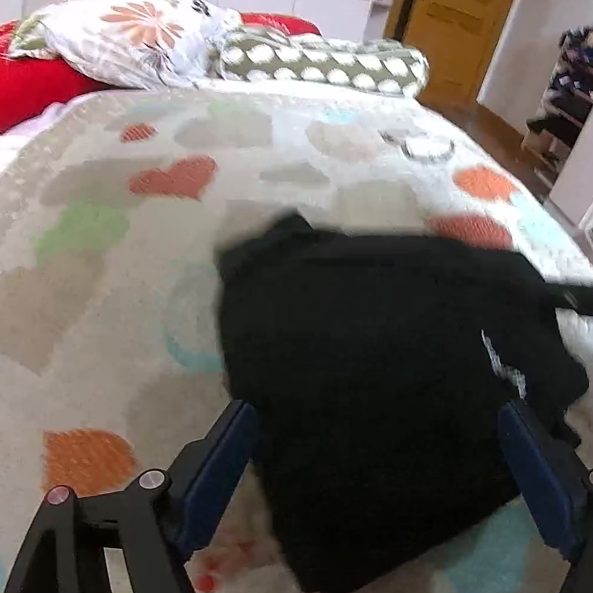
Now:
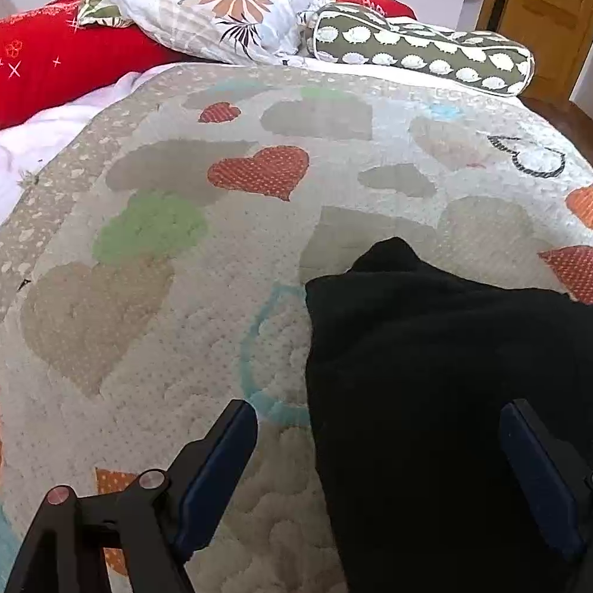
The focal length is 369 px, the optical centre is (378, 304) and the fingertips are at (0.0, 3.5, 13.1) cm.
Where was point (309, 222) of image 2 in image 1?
[217, 214]
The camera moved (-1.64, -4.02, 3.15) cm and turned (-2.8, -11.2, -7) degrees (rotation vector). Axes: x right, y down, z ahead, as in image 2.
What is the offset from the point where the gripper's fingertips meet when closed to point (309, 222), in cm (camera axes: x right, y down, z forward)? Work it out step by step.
Match in image 1: (217, 214)
Lens distortion: too large to triangulate
Estimated depth ≈ 26.2 cm
Right of the camera ≈ -5.1 cm
Down from the camera ≈ -6.0 cm
From the fingertips = (right, down, depth) - fingertips = (-5.1, -6.0, 26.2) - (0.0, 3.5, 13.1) = (-5.1, -9.5, 13.1) cm
If I closed now, would that point be between the fingertips? no
